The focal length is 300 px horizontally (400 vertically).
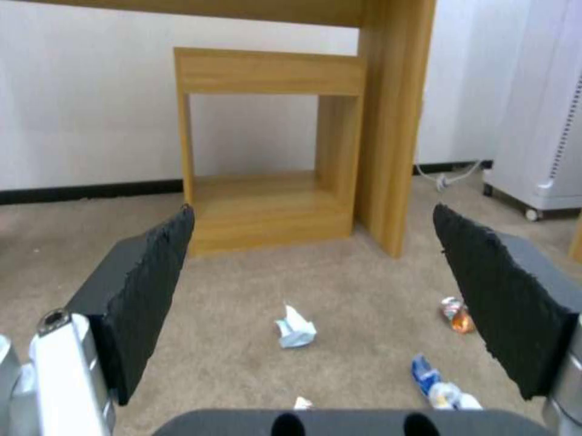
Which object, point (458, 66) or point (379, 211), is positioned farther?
point (458, 66)

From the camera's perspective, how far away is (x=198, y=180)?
1.203 meters

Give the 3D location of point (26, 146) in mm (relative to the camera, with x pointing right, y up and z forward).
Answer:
(-1062, 212, 1150)

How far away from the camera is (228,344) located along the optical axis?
2.188ft

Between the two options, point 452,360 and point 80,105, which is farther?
point 80,105

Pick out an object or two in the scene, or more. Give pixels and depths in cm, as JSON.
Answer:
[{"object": "blue-white cup", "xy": [439, 384], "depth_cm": 55.2}]

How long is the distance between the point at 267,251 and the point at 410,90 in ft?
1.889

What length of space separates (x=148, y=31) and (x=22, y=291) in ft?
2.690

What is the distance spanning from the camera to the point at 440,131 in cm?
164.3

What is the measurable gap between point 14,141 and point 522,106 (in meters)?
2.099

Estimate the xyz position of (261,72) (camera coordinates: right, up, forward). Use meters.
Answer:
(-0.092, 0.320, 0.857)

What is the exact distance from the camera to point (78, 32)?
1099mm

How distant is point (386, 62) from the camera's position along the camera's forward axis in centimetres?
93.5

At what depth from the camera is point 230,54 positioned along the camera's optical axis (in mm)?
826

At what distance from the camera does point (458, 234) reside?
0.356 feet

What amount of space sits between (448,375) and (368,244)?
461 mm

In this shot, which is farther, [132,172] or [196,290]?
[132,172]

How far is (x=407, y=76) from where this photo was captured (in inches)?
33.30
